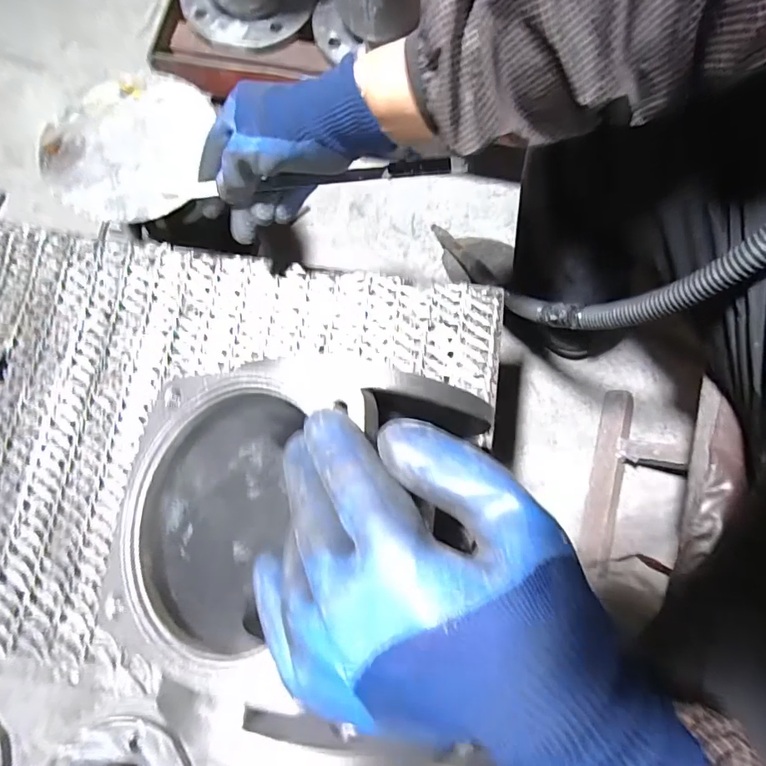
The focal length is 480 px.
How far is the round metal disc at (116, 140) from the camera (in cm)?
46.1
